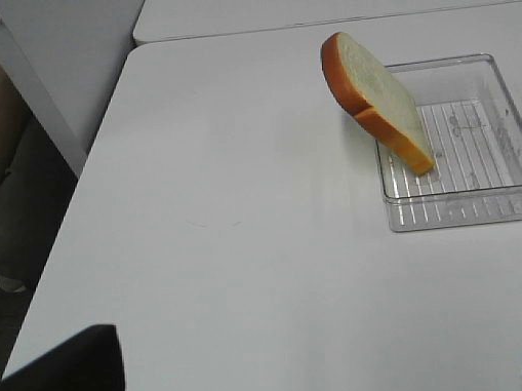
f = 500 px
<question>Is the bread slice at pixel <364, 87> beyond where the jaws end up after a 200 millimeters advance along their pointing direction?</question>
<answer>Yes</answer>
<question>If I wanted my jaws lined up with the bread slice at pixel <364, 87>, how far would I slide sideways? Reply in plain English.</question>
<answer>The off-center distance of the bread slice at pixel <364, 87> from the gripper centerline is 4.0 centimeters to the right.</answer>
